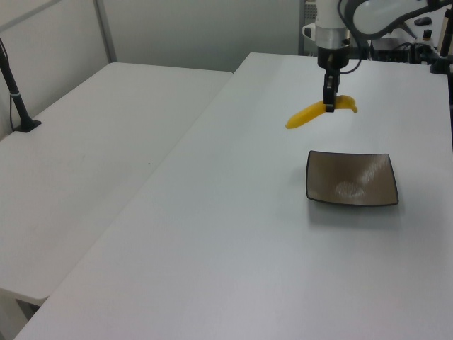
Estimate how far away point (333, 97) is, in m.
1.061
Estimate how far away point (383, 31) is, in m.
0.859
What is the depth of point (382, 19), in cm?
83.8
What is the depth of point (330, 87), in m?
1.035
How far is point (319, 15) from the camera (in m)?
0.974
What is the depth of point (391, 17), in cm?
83.5
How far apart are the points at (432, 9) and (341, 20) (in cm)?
19.6
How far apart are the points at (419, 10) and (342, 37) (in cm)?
18.8
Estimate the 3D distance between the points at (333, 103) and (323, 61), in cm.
12.5
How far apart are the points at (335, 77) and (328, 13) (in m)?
0.159
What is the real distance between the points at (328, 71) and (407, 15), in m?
0.241
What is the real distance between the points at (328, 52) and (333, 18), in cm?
8.3
